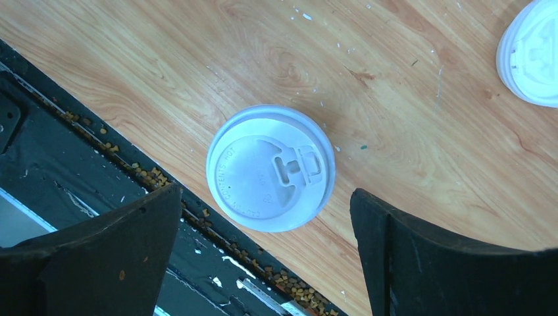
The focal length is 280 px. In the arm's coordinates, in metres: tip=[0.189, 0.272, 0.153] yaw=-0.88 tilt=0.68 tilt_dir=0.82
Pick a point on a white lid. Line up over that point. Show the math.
White lid: at (270, 164)
Going straight down, the gripper lands at: (274, 172)
Offset right in the picture ≈ -0.003 m
Offset up in the picture ≈ 0.005 m
Picture right, in the arm's axes = (cos(yaw), sin(yaw)) = (cos(-0.88), sin(-0.88)) = (0.637, -0.771)
Picture up, in the arm's axes = (-sin(yaw), cos(yaw)) = (0.771, 0.637)
Move = offset right * picture right + offset up * picture up = -0.003 * (0.637, -0.771) + 0.005 * (0.771, 0.637) = (0.002, 0.005) m
New position = tip + move = (0.189, 0.272) + (0.002, 0.005) = (0.191, 0.277) m
Length of the move = sqrt(0.002^2 + 0.005^2) = 0.005 m
Lined up before the move (within 0.02 m)? 0.005 < 0.02, so yes
